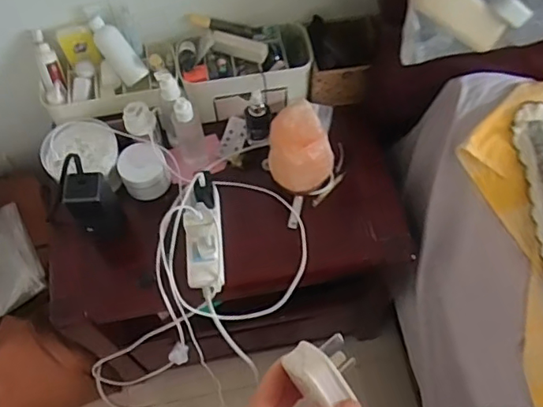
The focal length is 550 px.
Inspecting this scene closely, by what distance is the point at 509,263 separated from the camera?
2.837 feet

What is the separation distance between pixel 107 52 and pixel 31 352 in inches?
22.12

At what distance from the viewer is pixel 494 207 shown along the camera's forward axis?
0.883 m

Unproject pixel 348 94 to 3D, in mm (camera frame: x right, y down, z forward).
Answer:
(144, -205, 1021)

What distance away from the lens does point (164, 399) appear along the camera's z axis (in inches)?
53.22

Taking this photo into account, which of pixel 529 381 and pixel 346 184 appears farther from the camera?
pixel 346 184

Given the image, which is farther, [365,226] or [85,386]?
[85,386]

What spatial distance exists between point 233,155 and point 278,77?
15.7 cm

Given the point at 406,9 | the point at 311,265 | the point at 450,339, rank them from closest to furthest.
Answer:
1. the point at 406,9
2. the point at 450,339
3. the point at 311,265

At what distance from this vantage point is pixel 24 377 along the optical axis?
1019 mm

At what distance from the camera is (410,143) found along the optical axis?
996 mm

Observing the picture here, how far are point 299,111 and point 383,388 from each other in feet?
2.991

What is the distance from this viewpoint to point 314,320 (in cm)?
114.5

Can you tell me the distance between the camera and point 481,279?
2.917 ft

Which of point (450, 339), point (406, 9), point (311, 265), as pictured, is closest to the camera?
point (406, 9)

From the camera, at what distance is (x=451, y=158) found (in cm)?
91.0

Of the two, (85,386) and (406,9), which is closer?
(406,9)

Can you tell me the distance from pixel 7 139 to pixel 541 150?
1051 millimetres

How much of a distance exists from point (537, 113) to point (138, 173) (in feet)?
2.177

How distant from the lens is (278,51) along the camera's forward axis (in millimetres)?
948

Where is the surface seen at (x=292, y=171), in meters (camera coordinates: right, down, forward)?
(0.033, -0.050, 0.861)

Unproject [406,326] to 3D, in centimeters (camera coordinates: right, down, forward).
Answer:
(29.2, 26.6, 118.3)
